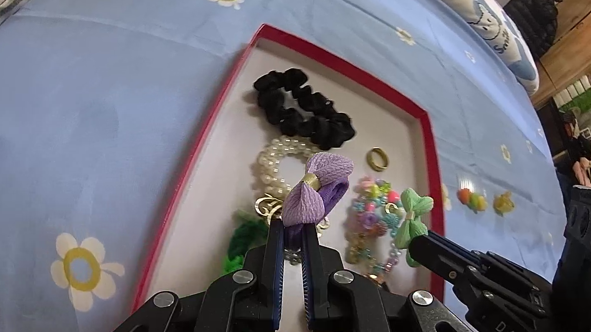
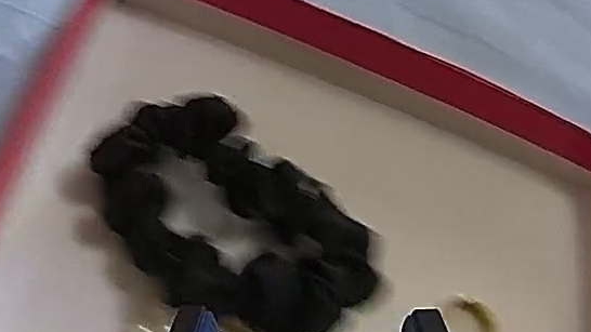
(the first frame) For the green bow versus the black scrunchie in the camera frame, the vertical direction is down.
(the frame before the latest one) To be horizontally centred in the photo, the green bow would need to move left.
